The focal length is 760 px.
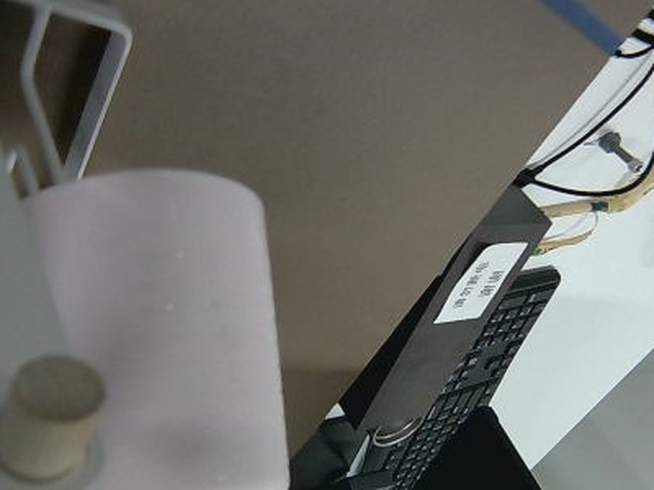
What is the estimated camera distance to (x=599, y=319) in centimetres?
88.0

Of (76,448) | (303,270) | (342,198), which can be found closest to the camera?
(76,448)

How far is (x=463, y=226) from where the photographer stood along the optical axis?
0.438m

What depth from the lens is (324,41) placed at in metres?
0.308

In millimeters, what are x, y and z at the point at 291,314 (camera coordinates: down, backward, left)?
(39, -421, 19)

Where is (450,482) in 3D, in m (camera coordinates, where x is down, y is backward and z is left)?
(0.184, -0.570, -0.095)

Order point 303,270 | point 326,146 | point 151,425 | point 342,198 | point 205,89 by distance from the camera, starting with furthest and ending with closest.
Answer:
point 303,270 → point 342,198 → point 326,146 → point 205,89 → point 151,425

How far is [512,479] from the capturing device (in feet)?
1.698

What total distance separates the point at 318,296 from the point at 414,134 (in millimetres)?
109

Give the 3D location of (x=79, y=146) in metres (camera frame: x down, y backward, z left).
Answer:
(-0.035, -0.280, 0.087)

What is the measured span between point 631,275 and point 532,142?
1.619 feet

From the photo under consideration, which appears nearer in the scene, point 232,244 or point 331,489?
point 232,244

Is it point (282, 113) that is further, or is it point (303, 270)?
point (303, 270)

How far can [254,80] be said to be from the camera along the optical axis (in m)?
0.307

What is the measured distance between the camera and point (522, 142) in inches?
16.14

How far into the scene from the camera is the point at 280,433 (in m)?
0.188

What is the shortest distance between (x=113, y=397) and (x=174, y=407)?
0.041 feet

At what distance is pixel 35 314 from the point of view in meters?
0.142

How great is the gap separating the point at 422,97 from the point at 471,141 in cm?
5.0

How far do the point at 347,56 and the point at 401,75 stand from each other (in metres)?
0.032

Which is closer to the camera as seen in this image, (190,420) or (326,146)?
(190,420)

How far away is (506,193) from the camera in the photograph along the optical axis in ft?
1.844

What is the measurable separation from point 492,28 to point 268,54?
109mm
